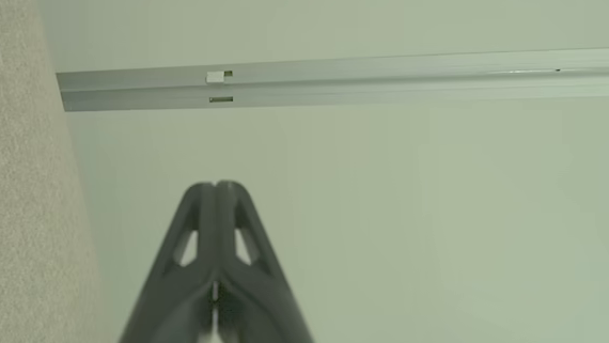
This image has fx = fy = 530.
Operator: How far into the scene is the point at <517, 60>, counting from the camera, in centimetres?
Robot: It's 69.2 cm away.
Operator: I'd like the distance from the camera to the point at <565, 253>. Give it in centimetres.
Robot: I'd estimate 89.8 cm.
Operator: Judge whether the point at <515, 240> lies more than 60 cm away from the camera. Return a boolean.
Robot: True
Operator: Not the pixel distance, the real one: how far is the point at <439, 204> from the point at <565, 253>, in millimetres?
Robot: Looks like 240 mm.
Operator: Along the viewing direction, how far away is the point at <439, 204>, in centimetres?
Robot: That's 81.0 cm.
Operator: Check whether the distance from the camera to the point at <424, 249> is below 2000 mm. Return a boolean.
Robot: True
